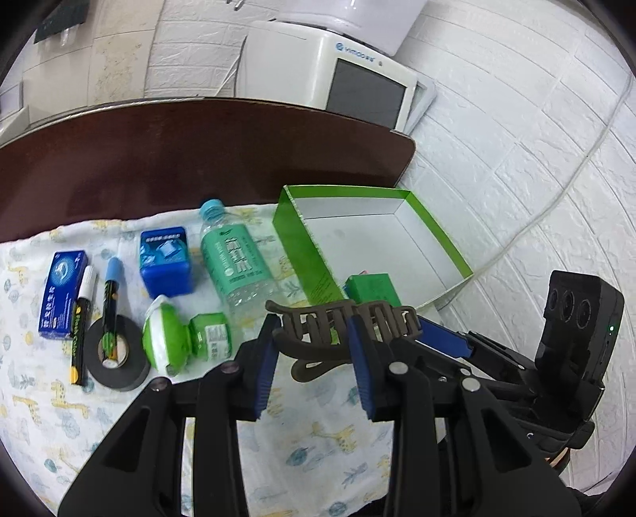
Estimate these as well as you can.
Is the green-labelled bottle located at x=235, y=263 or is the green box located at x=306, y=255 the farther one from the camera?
the green box
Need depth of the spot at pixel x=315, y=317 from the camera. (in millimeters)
approx. 136 millimeters
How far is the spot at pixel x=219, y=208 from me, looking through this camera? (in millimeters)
approx. 279 millimeters
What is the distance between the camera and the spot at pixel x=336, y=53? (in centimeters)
approx. 24.3 centimeters
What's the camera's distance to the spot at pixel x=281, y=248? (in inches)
approx. 13.0 inches
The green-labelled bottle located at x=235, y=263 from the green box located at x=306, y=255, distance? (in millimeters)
approx. 86 millimeters
